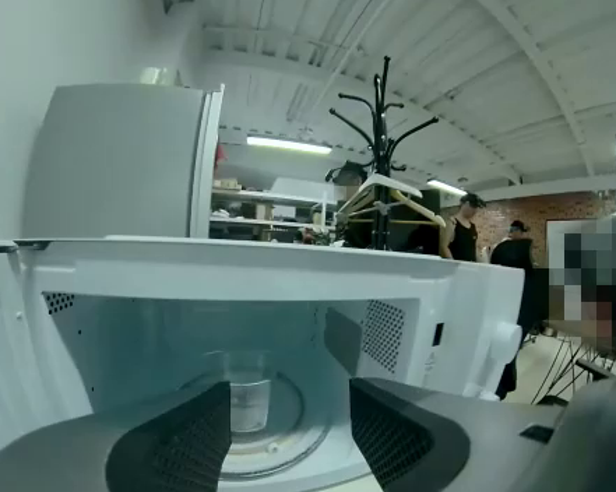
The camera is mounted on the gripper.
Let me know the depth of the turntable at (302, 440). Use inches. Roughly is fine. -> 7
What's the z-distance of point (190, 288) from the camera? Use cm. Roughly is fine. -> 11
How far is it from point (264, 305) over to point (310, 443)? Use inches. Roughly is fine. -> 9
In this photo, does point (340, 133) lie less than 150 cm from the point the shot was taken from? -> No
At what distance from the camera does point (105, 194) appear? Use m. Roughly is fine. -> 0.41
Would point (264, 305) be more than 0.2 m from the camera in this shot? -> Yes
